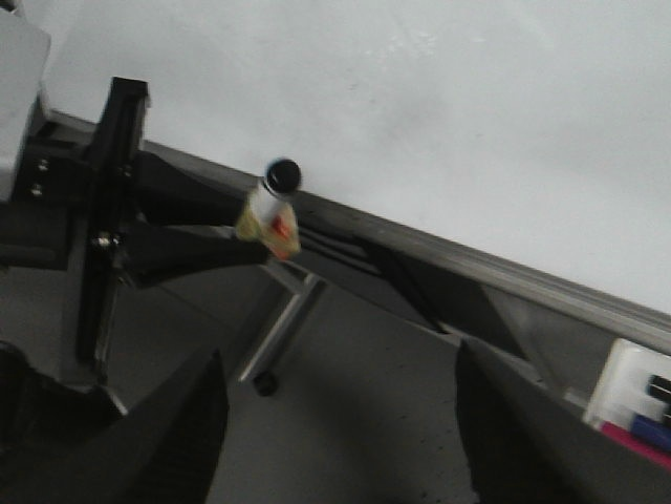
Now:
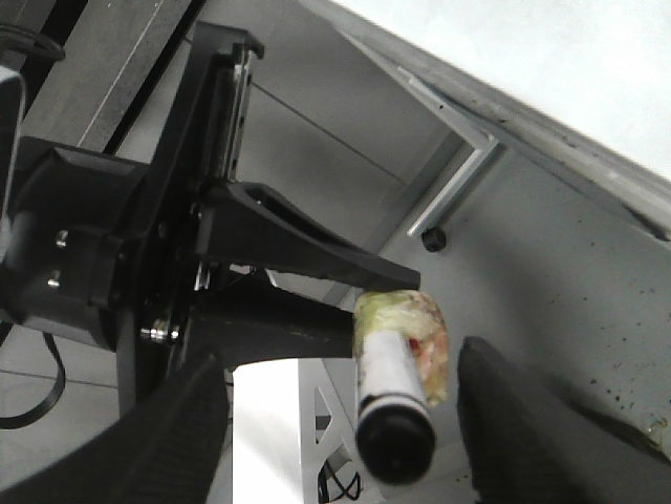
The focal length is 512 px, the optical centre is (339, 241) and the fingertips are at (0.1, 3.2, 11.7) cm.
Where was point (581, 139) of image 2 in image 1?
[360, 213]
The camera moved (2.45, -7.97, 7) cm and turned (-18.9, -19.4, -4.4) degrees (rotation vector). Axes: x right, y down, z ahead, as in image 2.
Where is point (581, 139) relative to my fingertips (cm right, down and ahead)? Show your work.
Match in image 1: (360, 213)
Lens distortion: small
Corrected for the turn = (360, 213) rotated by (18.9, 19.4, 4.4) degrees = (564, 32)
Shift in y = 32 - 139 = -107 px
Pixels from centre = 32 - 241 = -209 px
Depth = (focal length × move down - pixels from centre × move ahead) / shift = (512 × (-7.97) - (-209) × 7) / (-107) = (-4080.64 - (-1463)) / (-107) = -2617.64 / (-107) = 24.5 cm
Right of the camera ≈ 11.4 cm
Down from the camera ≈ -4.8 cm
From the fingertips = (right, down, depth) - fingertips = (11.4, -4.8, 24.5) - (0.1, 3.2, 11.7) = (11.3, -8.0, 12.8) cm
Between the fingers? no
